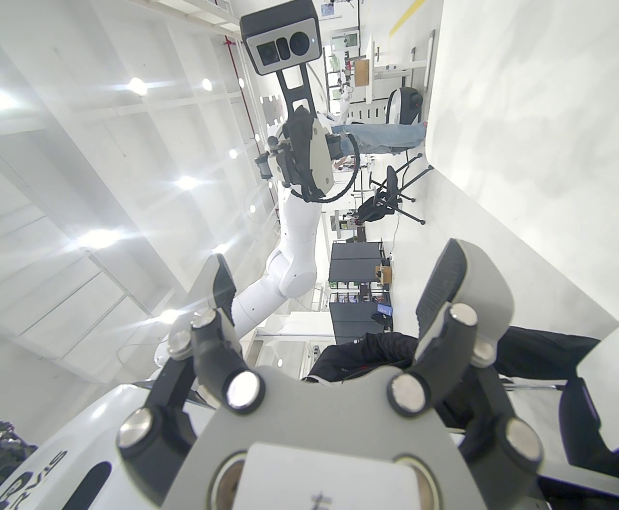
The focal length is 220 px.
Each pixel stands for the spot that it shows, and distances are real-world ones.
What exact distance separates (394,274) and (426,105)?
9.484 ft

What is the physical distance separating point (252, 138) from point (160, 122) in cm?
271.4

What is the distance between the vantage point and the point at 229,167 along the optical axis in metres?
5.408

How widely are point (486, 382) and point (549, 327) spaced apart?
1335 millimetres

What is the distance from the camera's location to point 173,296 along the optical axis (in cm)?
421.1

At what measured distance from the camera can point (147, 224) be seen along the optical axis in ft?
11.958

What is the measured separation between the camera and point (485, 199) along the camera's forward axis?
25.1 centimetres

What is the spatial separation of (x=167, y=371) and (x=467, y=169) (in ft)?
1.151

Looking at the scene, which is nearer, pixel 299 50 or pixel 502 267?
pixel 299 50

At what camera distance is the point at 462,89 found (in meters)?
0.296

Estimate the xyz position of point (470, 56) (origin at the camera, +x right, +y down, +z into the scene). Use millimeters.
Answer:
(182, -234, 276)

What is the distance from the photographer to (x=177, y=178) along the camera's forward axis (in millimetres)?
4179

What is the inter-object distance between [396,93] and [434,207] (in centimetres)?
137.0

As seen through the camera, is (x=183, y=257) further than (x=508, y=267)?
Yes

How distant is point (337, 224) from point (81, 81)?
515.2cm

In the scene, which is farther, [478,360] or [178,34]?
[178,34]

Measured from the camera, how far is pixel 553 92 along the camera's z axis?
0.542 feet

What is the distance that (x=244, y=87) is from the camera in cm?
599.5

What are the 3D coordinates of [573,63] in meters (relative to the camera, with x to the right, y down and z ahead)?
(0.172, -0.123, 0.149)

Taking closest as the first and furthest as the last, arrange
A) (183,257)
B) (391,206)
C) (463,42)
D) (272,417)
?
(272,417) < (463,42) < (391,206) < (183,257)

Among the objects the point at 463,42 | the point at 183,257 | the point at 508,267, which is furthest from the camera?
the point at 183,257

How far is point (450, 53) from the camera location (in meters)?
0.327

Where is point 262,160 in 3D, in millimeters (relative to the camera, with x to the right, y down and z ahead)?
(-64, -76, 208)
